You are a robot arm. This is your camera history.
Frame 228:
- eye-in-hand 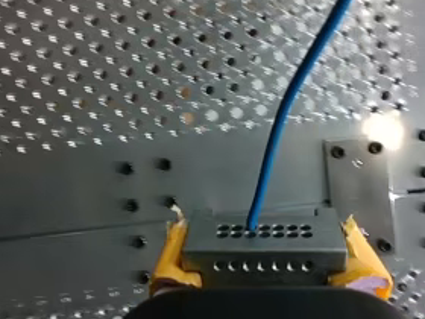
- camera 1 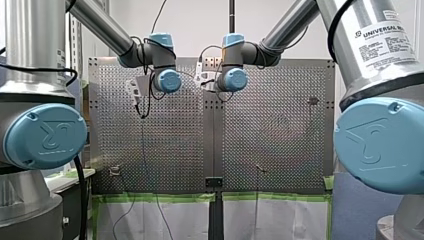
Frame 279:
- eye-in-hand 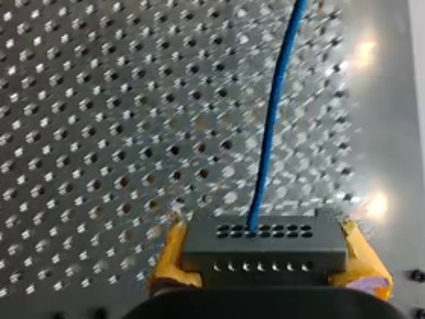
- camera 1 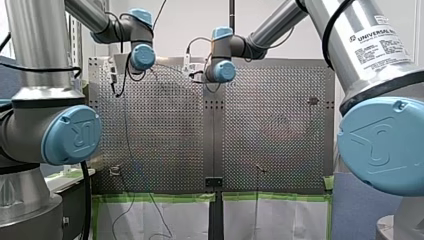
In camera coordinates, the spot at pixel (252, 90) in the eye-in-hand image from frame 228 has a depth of 14.3 in.
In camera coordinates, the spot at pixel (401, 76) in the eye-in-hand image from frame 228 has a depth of 14.0 in.
